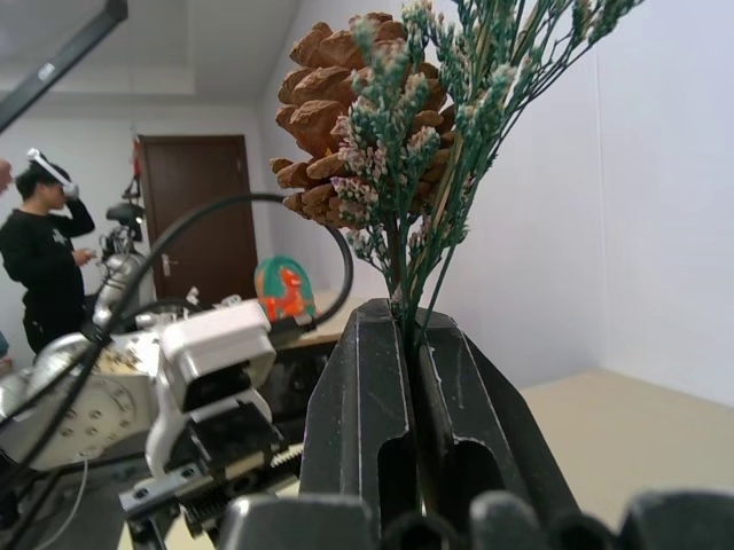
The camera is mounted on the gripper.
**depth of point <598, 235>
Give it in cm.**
77.1

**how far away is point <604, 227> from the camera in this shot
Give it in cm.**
75.7

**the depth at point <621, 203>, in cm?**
72.8

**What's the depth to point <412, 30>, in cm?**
7.9

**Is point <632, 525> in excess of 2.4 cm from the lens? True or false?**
true

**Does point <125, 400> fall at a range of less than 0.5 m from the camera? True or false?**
true

